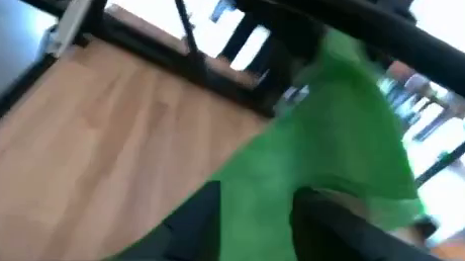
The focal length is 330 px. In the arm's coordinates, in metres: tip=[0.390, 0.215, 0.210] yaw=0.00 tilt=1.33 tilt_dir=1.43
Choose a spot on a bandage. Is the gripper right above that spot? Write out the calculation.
Bandage: at (321, 148)
Going straight down, the gripper lands at: (230, 225)
Offset right in the picture ≈ 0.014 m
Offset up in the picture ≈ 0.010 m
Picture right, in the arm's axes = (cos(yaw), sin(yaw)) = (cos(0.00), sin(0.00)) = (1.000, 0.000)
Picture up, in the arm's axes = (-sin(yaw), cos(yaw)) = (0.000, 1.000)
Move = offset right · picture right + offset up · picture up = 0.014 · (1.000, 0.000) + 0.010 · (0.000, 1.000) = (0.014, 0.010) m
Target = tip + move = (0.390, 0.215) + (0.014, 0.010) = (0.404, 0.225) m
Length of the move = √(0.014² + 0.010²) = 0.017 m
Lined up (within 0.02 m)? 0.017 < 0.02, so yes
